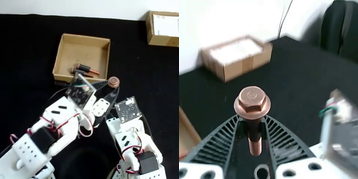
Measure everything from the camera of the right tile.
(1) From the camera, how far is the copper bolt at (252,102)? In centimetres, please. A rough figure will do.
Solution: 10 cm
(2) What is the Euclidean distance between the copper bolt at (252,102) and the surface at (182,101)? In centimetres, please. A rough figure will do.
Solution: 44 cm
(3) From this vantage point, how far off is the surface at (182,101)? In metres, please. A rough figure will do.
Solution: 0.47 m
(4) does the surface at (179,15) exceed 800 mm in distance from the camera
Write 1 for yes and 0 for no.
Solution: 0
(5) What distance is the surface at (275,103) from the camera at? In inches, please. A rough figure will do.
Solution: 19 in
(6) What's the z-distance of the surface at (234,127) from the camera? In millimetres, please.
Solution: 110 mm
